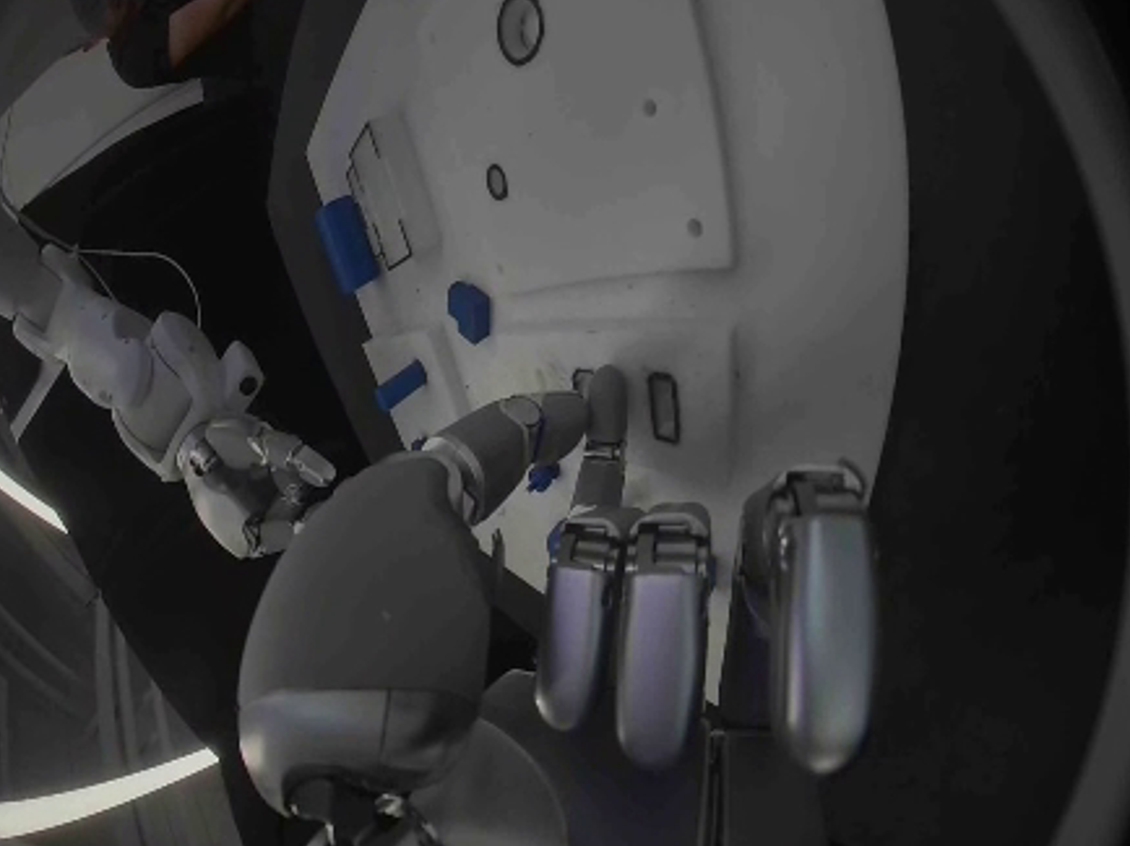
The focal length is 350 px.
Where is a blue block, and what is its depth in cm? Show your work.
Position in the image: (342, 230)
Edges: (331, 200), (361, 284)
Size in pixels = √((361 − 331)² + (284 − 200)²) = 89 px
Real size ≈ 5.8 cm
Depth = focal length × real size / size in pixels = 350 × 5.8 / 89 = 22.8 cm
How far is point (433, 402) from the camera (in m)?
0.267
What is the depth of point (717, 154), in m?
0.070
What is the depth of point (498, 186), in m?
0.127
